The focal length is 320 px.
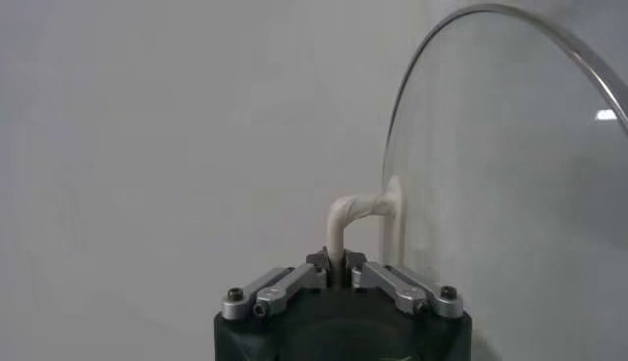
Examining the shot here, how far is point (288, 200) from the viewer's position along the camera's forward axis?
55.7cm

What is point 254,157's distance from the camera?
0.544m

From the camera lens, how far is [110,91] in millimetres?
523

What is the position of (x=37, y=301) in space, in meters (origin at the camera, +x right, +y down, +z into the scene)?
(-0.508, 0.219, 0.584)

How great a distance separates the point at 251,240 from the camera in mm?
569

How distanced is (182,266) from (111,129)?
0.858 ft

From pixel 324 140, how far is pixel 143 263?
1.275 ft

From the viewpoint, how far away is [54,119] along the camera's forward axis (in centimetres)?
53.0

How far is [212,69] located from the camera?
0.518 meters

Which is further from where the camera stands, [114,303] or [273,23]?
[114,303]

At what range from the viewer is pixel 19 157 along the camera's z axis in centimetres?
54.0

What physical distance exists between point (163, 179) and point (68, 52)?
0.247 metres

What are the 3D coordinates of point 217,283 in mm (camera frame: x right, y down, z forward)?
(-177, 182, 581)

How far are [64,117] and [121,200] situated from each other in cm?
16.3

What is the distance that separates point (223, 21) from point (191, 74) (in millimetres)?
97

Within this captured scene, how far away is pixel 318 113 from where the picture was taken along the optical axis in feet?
1.746

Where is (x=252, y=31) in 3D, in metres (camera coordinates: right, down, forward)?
(-0.099, -0.236, 0.508)

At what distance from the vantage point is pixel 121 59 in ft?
1.685

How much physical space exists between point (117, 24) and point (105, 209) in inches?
12.04
